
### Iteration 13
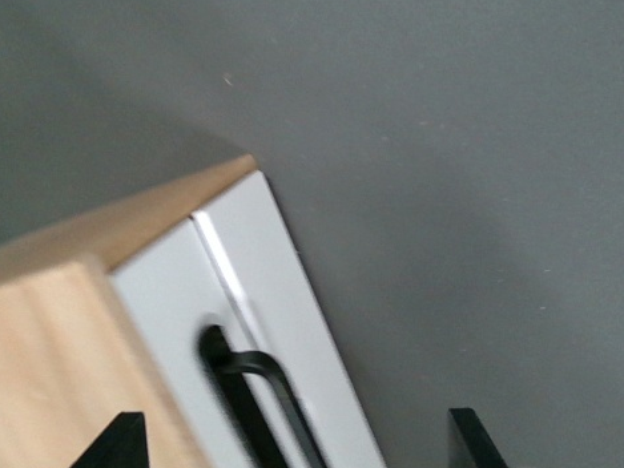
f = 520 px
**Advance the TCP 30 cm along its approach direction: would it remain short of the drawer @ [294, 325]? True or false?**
False


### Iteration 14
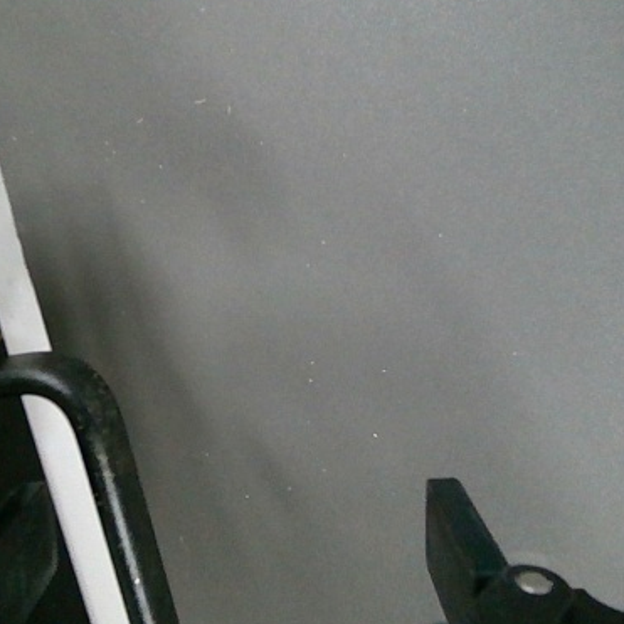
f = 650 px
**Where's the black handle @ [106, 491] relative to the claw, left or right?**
left

